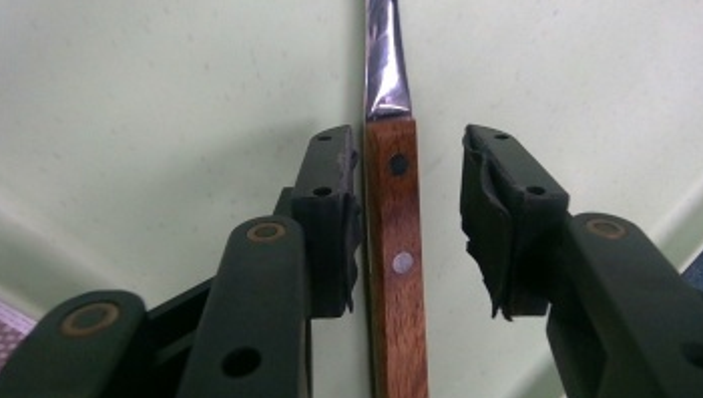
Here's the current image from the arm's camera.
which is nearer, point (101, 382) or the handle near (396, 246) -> point (101, 382)
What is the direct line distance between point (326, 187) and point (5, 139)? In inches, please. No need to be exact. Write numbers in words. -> three inches
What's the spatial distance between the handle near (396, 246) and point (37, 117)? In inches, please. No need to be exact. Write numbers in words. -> three inches
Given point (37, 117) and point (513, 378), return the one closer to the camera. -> point (37, 117)
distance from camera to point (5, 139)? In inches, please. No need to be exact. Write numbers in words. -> four inches
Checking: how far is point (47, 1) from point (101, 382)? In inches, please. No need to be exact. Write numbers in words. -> three inches
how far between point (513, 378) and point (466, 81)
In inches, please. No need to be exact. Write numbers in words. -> four inches
